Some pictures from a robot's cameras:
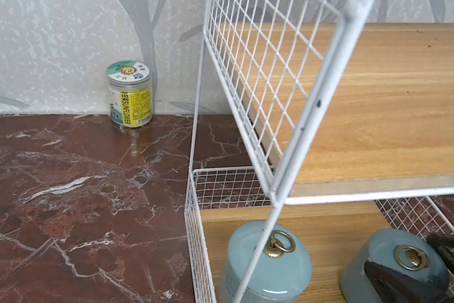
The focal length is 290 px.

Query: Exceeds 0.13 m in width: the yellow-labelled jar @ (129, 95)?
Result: no
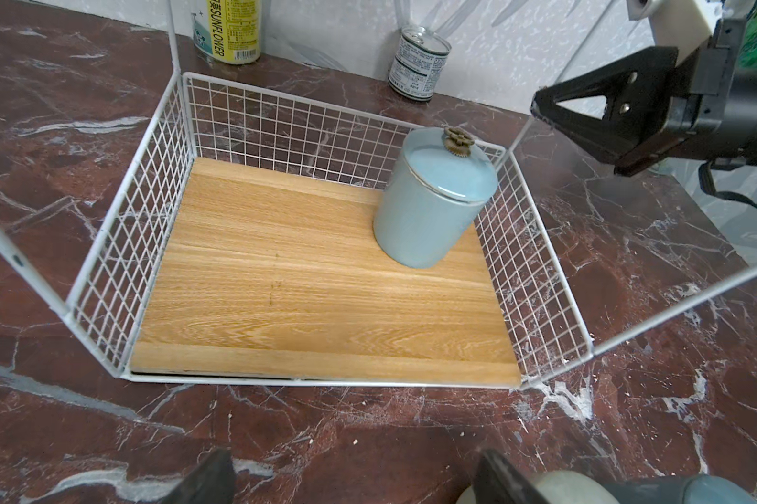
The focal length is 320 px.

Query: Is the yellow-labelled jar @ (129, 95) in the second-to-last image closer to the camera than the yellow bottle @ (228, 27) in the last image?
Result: no
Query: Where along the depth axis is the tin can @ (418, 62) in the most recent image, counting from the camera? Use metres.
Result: ~0.443 m
